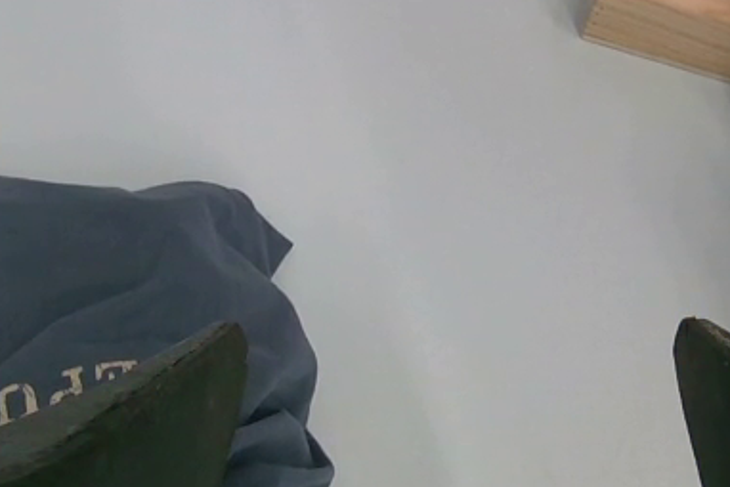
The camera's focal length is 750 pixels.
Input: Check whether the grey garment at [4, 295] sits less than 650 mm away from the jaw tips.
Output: yes
